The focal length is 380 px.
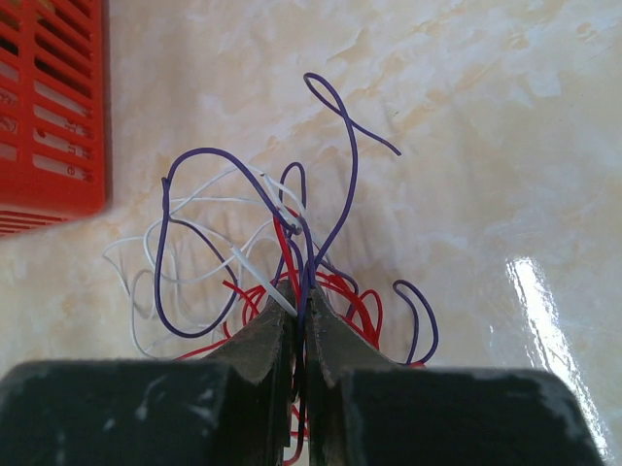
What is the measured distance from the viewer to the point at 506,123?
0.184 m

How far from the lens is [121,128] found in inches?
10.30

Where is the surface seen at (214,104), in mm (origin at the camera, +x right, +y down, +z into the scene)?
(-61, -84, 240)

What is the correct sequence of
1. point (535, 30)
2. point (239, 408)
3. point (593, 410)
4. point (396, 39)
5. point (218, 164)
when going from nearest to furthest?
point (239, 408), point (593, 410), point (535, 30), point (396, 39), point (218, 164)

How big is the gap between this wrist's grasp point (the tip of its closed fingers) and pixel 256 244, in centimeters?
7.5

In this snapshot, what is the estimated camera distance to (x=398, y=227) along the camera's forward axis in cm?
19.3

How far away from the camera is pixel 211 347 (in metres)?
0.216

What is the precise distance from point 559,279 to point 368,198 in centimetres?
9.5

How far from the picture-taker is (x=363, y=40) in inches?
8.43

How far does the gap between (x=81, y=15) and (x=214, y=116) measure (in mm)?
113

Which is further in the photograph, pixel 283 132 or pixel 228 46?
pixel 228 46

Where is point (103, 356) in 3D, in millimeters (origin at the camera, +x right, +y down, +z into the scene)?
(-131, 76, 238)

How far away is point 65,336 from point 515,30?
321 mm

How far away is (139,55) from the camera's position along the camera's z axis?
267mm

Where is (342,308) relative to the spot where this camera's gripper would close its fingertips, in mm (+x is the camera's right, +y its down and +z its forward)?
(20, 17, 46)

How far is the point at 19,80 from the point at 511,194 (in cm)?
25.3

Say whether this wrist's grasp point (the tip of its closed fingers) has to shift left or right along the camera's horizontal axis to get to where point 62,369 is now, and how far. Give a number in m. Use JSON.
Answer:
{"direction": "left", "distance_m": 0.018}

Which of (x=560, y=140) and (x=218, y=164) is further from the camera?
(x=218, y=164)

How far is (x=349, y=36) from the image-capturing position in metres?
0.218

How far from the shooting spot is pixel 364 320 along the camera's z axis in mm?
185

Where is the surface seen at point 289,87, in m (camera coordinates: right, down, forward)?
(-0.013, -0.088, 0.225)

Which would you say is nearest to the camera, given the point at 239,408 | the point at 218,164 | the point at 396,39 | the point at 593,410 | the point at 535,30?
the point at 239,408

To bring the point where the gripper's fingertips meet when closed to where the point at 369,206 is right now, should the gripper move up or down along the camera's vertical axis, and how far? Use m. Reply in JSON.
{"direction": "up", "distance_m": 0.036}

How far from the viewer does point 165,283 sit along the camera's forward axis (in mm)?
232

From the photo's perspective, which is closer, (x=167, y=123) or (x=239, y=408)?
(x=239, y=408)

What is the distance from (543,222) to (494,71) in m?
0.080

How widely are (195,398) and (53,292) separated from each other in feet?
0.931
